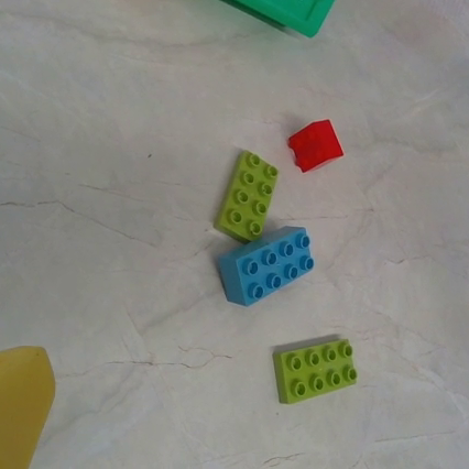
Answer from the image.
Relative to the lime brick located at (313, 370), the gripper is on the left.
the location of the light blue lego located at (274, 260) relative to the lime brick located at (313, 370), in camera left/right, up/down, forward/back: 2.6 cm left, 7.6 cm up and 1.5 cm back
To come in line with the gripper, the red lego located at (313, 144) has to travel across the image to the left.
The light blue lego located at (274, 260) is the target; the vertical direction the red lego located at (313, 144) needs to travel in the image is down.
